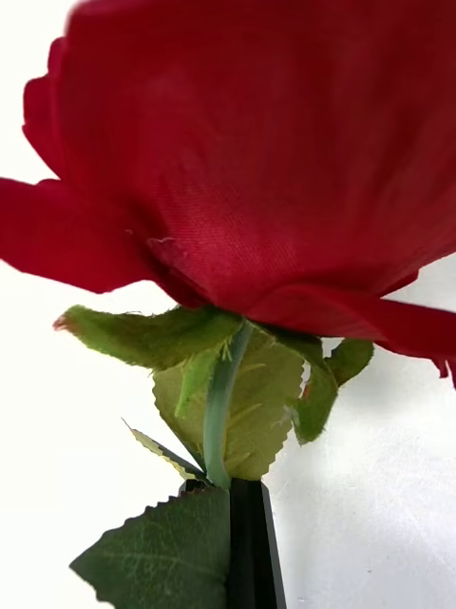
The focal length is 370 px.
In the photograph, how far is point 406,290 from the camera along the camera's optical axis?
13.9 centimetres

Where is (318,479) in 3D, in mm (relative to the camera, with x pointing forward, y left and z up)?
(151, -38, -71)

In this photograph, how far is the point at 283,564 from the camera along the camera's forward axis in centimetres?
15.6

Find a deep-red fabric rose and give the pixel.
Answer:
[256,151]

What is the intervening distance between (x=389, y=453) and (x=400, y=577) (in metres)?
0.052

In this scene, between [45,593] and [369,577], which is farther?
[45,593]

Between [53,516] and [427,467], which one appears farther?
[53,516]

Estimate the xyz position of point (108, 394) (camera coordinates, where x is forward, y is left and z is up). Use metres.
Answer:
(0.164, 0.052, -0.040)

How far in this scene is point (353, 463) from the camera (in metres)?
0.148

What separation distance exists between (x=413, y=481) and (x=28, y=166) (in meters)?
0.207

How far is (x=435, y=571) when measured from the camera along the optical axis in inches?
5.74

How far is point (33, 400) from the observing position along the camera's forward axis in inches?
6.76

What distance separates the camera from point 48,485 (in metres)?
0.174

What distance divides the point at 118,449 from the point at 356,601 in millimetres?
118

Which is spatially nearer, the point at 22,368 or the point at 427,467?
the point at 427,467

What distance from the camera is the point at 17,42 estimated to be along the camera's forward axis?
0.517ft

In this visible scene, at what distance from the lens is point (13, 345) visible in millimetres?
171

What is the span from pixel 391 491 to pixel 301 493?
3.5 centimetres
